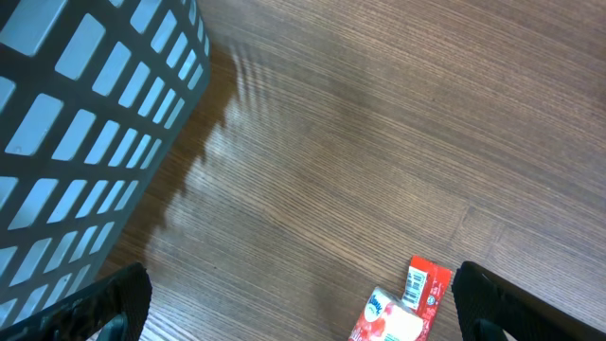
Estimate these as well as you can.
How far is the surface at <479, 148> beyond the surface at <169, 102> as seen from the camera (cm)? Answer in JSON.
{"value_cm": 6.5}
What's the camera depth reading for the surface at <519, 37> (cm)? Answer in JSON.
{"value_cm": 29.8}
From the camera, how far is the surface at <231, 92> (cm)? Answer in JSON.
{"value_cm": 29.6}
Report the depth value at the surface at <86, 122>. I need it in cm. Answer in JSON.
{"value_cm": 14.9}
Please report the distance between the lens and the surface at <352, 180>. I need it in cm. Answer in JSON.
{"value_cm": 28.6}
